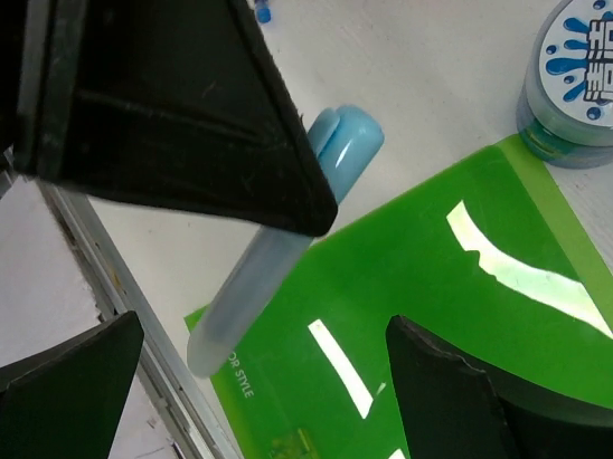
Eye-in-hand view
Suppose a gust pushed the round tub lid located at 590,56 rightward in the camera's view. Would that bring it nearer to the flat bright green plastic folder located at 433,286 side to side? no
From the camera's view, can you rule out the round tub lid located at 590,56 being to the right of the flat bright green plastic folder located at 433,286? no
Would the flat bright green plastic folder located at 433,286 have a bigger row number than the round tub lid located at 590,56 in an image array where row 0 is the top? yes
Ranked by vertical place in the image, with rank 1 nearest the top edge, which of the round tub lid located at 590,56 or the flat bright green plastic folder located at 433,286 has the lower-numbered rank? the round tub lid
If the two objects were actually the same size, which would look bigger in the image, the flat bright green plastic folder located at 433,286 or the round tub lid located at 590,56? the round tub lid
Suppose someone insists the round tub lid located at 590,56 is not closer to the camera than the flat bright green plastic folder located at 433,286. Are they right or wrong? wrong
